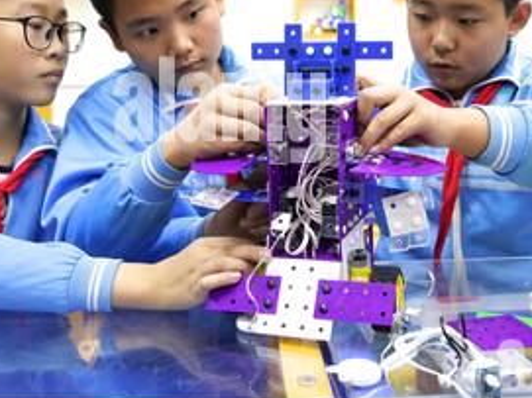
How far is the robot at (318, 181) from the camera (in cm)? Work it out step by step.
Edge pixels: (296, 23), (296, 338)
True size ≈ 31.1 cm
Size in pixels = 338 - 23 = 315 px
Focal length ≈ 600 px
Distance = focal length × true size / size in pixels = 600 × 31.1 / 315 = 59.2 cm
